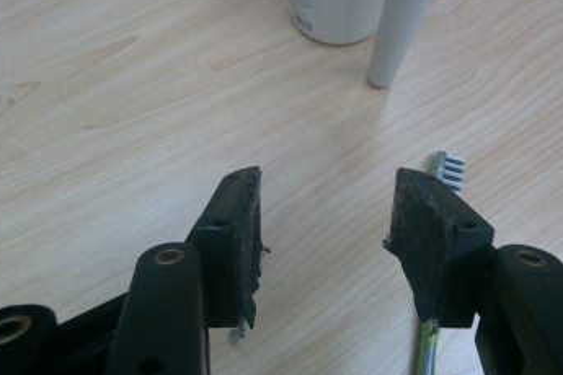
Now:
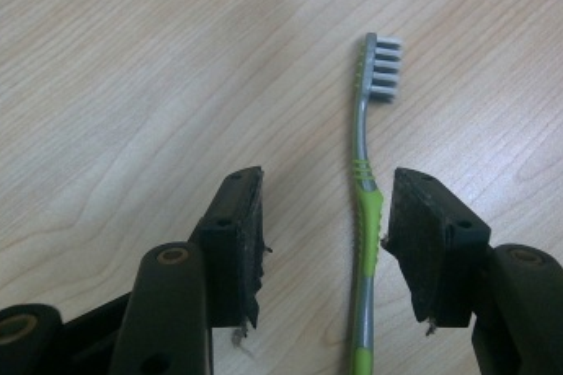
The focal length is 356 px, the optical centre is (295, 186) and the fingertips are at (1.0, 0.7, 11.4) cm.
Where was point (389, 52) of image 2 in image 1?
[455, 166]
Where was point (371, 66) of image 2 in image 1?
[441, 173]
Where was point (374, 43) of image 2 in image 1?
[444, 158]
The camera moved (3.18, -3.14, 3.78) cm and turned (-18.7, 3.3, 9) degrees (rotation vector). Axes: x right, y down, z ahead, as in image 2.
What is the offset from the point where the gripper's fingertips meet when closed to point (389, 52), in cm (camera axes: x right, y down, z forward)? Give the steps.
Same point in image 1: (455, 166)
Lens distortion: small
Corrected for the turn = (455, 166) rotated by (18.7, -3.3, -9) degrees = (429, 19)
Disparity in x = 429 − 389 = 40 px
Pixels from centre = 429 − 295 = 134 px
Depth = (focal length × move right − pixels from centre × move ahead) ÷ disparity = (356 × 3.18 − 134 × 3.78) ÷ 40 = (1132.08 − 506.52) ÷ 40 = 625.56 ÷ 40 = 15.6 cm
Right of the camera = (x − centre x) × depth ÷ focal length = (389 − 295) × 15.6 ÷ 356 = 4.1 cm
Down from the camera = (y − centre y) × depth ÷ focal length = (52 − 186) × 15.6 ÷ 356 = -5.9 cm
Offset = (right, down, depth) − fingertips = (4.1, -5.9, 15.6) − (1.0, 0.7, 11.4) = (3.1, -6.6, 4.2) cm
If I closed now, would that point be between the fingertips? no
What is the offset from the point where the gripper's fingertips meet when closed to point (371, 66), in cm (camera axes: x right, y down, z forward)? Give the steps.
Same point in image 1: (441, 173)
Lens distortion: small
Corrected for the turn = (441, 173) rotated by (18.7, -3.3, -9) degrees = (414, 30)
Disparity in x = 414 − 371 = 43 px
Pixels from centre = 414 − 295 = 119 px
Depth = (focal length × move right − pixels from centre × move ahead) ÷ disparity = (356 × 3.18 − 119 × 3.78) ÷ 43 = (1132.08 − 449.82) ÷ 43 = 682.26 ÷ 43 = 15.9 cm
Right of the camera = (x − centre x) × depth ÷ focal length = (371 − 295) × 15.9 ÷ 356 = 3.4 cm
Down from the camera = (y − centre y) × depth ÷ focal length = (66 − 186) × 15.9 ÷ 356 = -5.4 cm
Offset = (right, down, depth) − fingertips = (3.4, -5.4, 15.9) − (1.0, 0.7, 11.4) = (2.4, -6.1, 4.5) cm
If I closed now, would that point be between the fingertips? no
